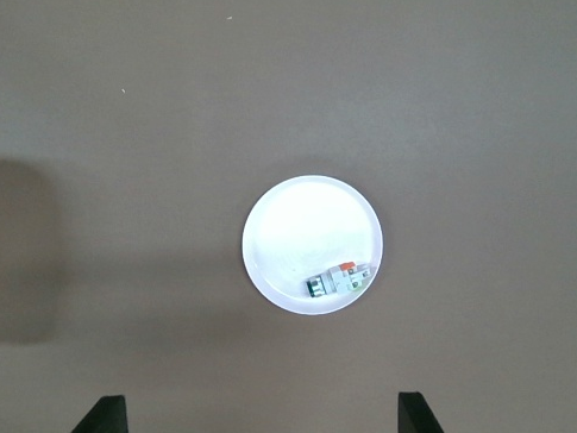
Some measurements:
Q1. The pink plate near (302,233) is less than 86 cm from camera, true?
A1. Yes.

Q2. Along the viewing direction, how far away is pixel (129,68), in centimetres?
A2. 61.0 cm.

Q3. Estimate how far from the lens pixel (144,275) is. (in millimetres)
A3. 629 mm.

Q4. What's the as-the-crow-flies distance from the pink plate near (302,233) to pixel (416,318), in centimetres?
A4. 19.7 cm.

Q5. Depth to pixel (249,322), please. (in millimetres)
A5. 632 mm.

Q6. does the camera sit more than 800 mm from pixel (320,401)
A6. No.

